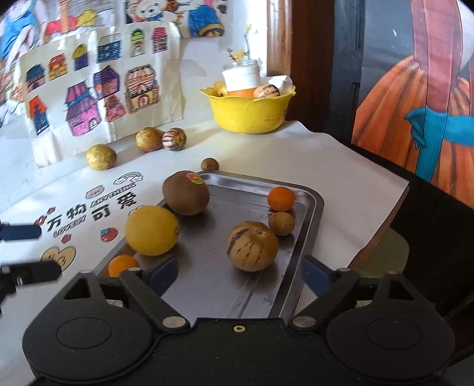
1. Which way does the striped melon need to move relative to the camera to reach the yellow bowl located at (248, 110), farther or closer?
Farther
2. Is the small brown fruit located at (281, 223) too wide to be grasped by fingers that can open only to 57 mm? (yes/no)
No
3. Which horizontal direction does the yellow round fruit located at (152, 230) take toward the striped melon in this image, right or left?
Right
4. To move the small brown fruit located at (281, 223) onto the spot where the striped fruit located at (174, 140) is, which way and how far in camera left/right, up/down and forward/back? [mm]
Left by 173 mm, up by 145 mm, forward by 177 mm
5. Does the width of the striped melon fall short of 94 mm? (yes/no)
Yes
